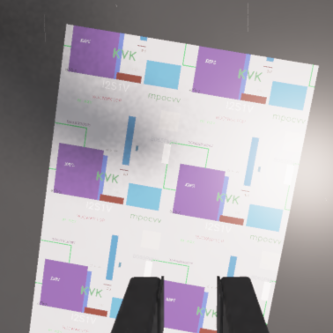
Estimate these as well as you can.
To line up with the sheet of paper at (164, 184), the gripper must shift left.
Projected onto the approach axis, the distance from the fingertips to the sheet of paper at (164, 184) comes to 6.9 inches.
